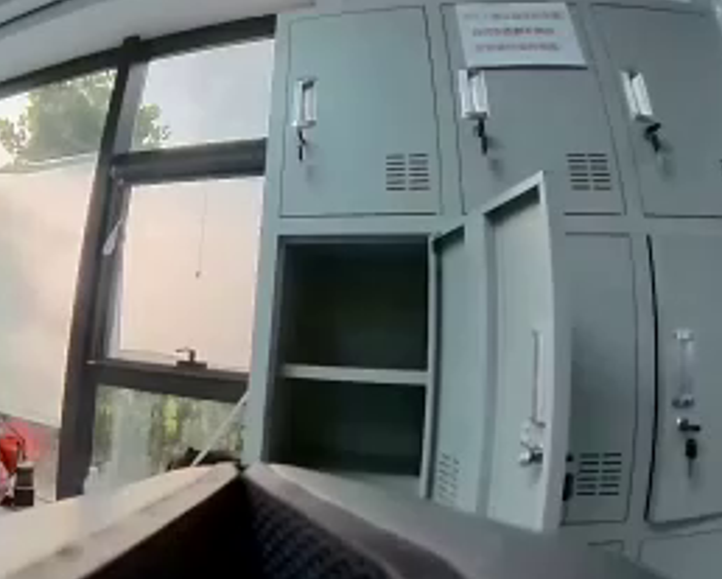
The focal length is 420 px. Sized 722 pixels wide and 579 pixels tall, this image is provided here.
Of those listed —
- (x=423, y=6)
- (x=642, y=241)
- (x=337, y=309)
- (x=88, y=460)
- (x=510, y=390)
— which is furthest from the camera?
(x=88, y=460)

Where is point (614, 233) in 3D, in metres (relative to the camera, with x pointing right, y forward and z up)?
(0.392, 0.633, 0.078)

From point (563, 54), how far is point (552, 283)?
52.2cm

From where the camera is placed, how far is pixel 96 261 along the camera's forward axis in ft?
4.585

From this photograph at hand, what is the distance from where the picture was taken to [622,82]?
67.0cm

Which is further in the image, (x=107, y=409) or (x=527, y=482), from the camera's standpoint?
(x=107, y=409)

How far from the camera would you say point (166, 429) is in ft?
4.515

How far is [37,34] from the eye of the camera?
1414 mm

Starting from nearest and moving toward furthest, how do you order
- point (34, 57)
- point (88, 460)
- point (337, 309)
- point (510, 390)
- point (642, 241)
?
1. point (510, 390)
2. point (642, 241)
3. point (337, 309)
4. point (88, 460)
5. point (34, 57)

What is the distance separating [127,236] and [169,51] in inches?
35.09

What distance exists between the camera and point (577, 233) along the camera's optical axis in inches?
25.11

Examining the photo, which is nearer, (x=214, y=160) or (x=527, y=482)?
(x=527, y=482)

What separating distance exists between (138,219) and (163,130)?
40.4 cm

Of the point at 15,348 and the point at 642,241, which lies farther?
the point at 15,348

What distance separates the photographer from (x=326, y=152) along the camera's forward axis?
27.09 inches

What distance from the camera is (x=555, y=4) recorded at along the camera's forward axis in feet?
2.300

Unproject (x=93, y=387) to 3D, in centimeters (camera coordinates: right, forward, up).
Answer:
(-100.0, 139.5, -40.2)

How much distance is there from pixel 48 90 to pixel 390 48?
1.979m

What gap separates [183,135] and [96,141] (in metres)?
0.457

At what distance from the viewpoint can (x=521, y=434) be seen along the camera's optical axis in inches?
16.92

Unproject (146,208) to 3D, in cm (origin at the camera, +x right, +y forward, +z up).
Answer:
(-82.8, 148.3, 31.4)

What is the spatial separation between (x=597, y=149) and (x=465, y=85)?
0.787 feet

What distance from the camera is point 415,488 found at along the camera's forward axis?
75.9 centimetres
